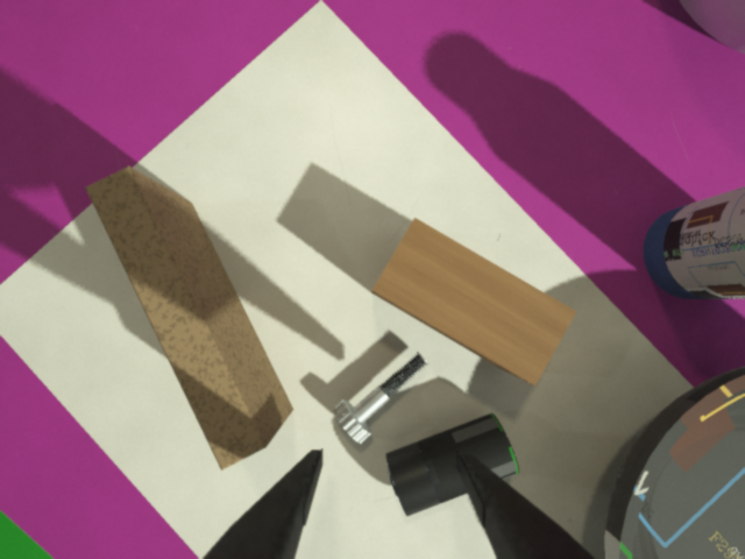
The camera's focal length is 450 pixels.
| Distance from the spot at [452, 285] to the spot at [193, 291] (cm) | 9.2 |
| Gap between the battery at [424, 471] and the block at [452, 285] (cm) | 1.9 |
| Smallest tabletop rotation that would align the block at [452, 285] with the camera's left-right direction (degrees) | 30 |
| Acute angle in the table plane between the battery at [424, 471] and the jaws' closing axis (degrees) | 21 |
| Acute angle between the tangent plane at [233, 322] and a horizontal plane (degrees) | 90 |
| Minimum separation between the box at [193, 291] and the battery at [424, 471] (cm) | 4.4 |
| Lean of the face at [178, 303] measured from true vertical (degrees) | 90 |
